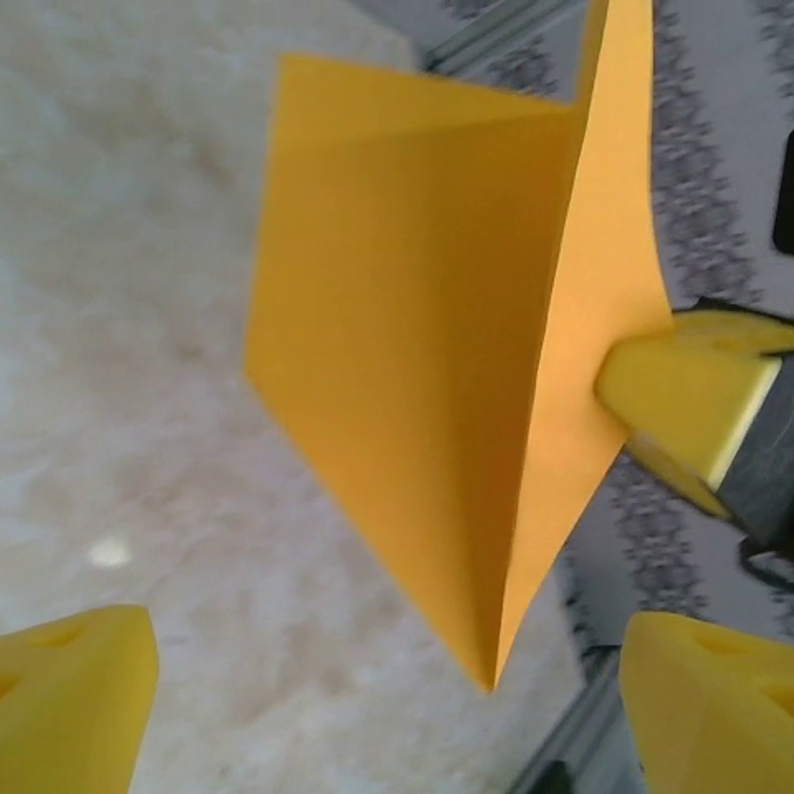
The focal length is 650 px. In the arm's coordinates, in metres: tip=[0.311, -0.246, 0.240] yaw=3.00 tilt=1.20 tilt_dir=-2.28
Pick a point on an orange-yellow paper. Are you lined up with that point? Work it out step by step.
Orange-yellow paper: pixel (455, 265)
Spot straight below the gripper: left of the picture
Error right in the picture ≈ 0.043 m
Error up in the picture ≈ 0.098 m
Picture right, in the arm's axes = (cos(yaw), sin(yaw)) = (cos(3.00), sin(3.00)) = (-0.990, 0.141)
Picture up, in the arm's axes = (-sin(yaw), cos(yaw)) = (-0.141, -0.990)
Move = error right × picture right + error up × picture up = 0.043 × (-0.990, 0.141) + 0.098 × (-0.141, -0.990) = (-0.056, -0.091) m
Goal = tip + move = (0.311, -0.246) + (-0.056, -0.091) = (0.255, -0.337) m
Length of the move = √((-0.056)² + (-0.091)²) = 0.107 m
Lined up (within 0.02 m)? 0.107 ≥ 0.02, so no
